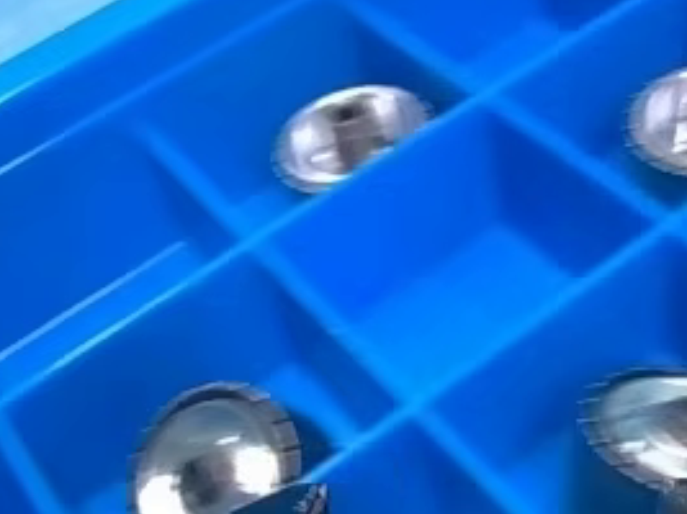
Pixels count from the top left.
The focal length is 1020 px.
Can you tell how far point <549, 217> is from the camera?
Depth: 7.8 in.
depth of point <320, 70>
It's roughly 8.7 in from the lens.
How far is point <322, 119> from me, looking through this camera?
Depth: 8.4 in.
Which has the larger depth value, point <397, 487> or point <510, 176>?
The more distant is point <510, 176>.
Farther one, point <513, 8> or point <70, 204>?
Point <513, 8>, it's more distant.
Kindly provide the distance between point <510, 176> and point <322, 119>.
~1.6 in
